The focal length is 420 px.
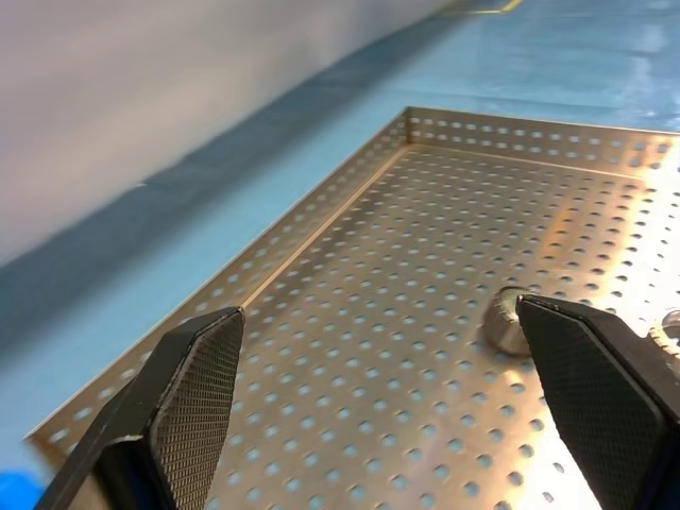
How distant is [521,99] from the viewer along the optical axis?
510 millimetres

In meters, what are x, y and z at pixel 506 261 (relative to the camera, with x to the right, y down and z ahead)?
(0.115, 0.003, 0.290)

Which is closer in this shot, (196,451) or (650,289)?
(196,451)

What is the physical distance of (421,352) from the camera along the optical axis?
0.252 metres

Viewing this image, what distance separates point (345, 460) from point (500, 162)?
29.6cm

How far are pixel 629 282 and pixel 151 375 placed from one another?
11.50 inches

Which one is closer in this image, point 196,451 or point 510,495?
point 196,451

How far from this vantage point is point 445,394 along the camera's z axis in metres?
0.231

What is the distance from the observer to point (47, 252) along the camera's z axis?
42.1 cm

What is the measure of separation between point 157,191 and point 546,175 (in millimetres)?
404

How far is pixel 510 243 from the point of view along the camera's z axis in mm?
302

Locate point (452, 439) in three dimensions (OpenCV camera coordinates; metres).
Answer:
(0.057, 0.093, 0.213)

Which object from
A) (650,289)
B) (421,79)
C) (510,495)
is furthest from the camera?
(421,79)

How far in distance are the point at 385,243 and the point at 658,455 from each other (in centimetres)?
26.9

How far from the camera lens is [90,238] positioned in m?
0.429

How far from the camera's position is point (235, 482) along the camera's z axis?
0.217 meters

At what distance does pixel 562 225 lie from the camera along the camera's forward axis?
307mm

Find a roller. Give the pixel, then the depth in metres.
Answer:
(508, 318), 0.238 metres
